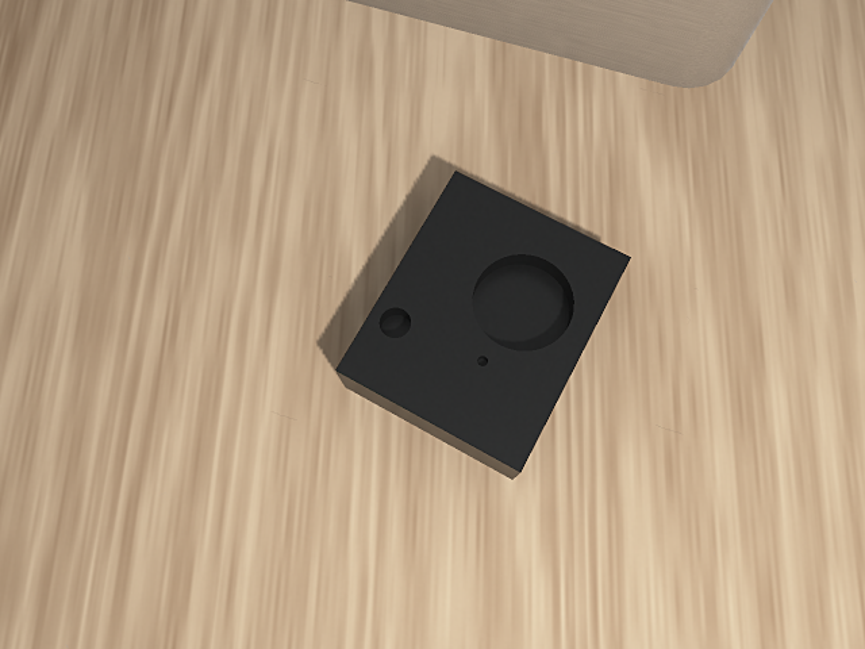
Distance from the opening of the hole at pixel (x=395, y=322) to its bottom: 1 cm
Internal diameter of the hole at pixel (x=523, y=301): 5 cm
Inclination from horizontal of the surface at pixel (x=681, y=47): 90°
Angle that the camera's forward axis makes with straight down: 16°
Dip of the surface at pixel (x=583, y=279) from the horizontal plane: 0°
